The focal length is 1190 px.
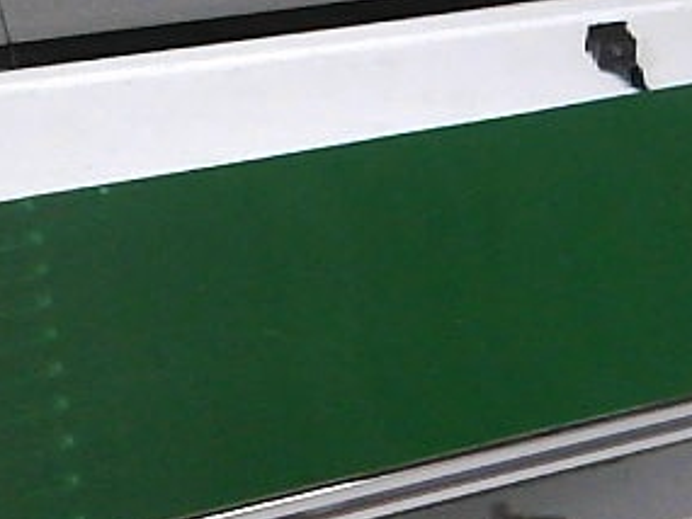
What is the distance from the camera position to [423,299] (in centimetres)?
39.3

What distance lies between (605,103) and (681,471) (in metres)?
0.148

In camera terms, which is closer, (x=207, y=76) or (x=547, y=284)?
(x=547, y=284)

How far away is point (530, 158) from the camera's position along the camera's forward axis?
444 mm

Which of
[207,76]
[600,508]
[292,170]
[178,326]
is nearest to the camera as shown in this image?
[178,326]

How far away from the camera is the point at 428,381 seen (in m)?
0.368

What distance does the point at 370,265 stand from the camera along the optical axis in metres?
0.406

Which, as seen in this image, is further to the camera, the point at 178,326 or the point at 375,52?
the point at 375,52

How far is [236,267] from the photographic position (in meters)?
0.407

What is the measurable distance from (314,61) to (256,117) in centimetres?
5.3

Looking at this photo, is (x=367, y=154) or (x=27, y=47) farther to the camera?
(x=27, y=47)

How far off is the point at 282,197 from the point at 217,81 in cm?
18.4

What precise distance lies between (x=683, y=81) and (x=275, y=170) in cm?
25.7

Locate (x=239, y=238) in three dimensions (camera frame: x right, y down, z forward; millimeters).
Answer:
(-36, -7, 416)

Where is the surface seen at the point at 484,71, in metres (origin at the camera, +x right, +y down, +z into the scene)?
(0.070, -0.095, 0.601)

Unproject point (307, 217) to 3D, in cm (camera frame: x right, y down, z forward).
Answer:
(-1.3, -1.5, 42.3)

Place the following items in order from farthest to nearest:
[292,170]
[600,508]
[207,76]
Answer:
[207,76] → [292,170] → [600,508]

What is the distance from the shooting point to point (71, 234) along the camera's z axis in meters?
0.420

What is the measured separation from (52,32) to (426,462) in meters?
0.347

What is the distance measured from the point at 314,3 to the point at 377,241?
0.807 ft

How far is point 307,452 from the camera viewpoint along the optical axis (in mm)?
350

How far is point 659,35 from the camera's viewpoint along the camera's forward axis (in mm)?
623

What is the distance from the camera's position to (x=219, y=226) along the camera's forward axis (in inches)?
16.58
